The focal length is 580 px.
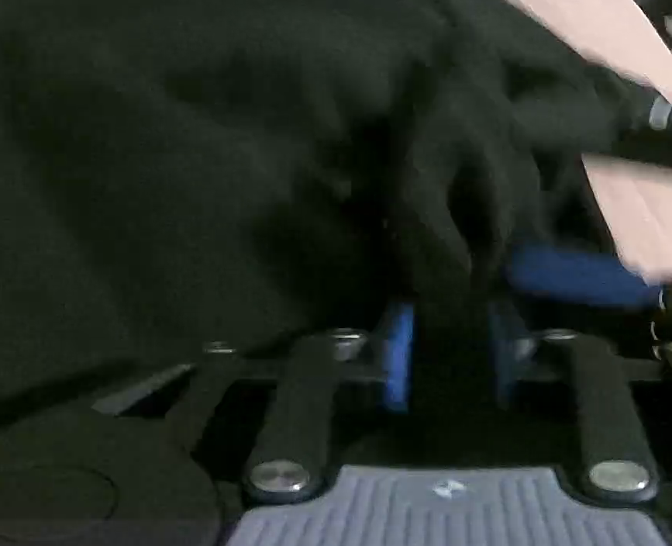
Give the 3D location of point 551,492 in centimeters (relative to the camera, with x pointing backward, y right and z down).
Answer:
(-6.0, 2.3, 2.6)

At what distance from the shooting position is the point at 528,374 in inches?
3.66

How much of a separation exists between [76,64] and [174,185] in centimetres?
5.2

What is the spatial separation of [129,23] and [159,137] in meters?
0.053

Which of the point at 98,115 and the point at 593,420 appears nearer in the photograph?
the point at 593,420

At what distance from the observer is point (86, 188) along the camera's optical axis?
0.486ft

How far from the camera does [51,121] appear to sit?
0.487ft

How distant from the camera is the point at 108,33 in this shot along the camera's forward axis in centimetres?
17.3

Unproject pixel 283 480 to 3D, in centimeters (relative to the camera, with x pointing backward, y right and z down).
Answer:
(-6.7, -0.7, 2.5)

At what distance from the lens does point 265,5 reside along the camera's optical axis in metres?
0.211

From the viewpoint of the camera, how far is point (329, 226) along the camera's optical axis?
0.176 meters

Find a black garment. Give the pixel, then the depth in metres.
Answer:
(129,98), 0.162 metres

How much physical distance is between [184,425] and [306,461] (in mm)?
20

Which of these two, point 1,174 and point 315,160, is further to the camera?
point 315,160

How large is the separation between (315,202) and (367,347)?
0.271 ft

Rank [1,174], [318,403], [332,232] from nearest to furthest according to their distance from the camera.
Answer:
[318,403], [1,174], [332,232]

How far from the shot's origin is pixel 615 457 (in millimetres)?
62

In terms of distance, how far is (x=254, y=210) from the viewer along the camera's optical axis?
0.169 meters
